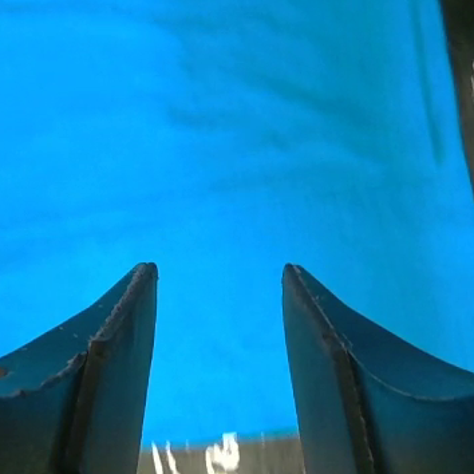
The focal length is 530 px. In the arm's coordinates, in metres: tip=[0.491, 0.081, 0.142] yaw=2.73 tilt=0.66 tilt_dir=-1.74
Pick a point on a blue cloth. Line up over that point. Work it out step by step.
Blue cloth: pixel (189, 76)
Going straight down, the gripper lands at: (264, 190)
Offset right in the picture ~ -0.037 m
Offset up in the picture ~ 0.057 m
Picture right, in the arm's axes = (cos(yaw), sin(yaw)) = (cos(2.73), sin(2.73)) = (-0.916, 0.400)
Picture up, in the arm's axes = (-sin(yaw), cos(yaw)) = (-0.400, -0.916)
Move = offset right * picture right + offset up * picture up = -0.037 * (-0.916, 0.400) + 0.057 * (-0.400, -0.916) = (0.011, -0.067) m
Goal = tip + move = (0.491, 0.081) + (0.011, -0.067) = (0.502, 0.014) m
Distance to move = sqrt(0.011**2 + (-0.067)**2) = 0.068 m
Lined up to begin with (within 0.02 m)? 0.068 >= 0.02, so no
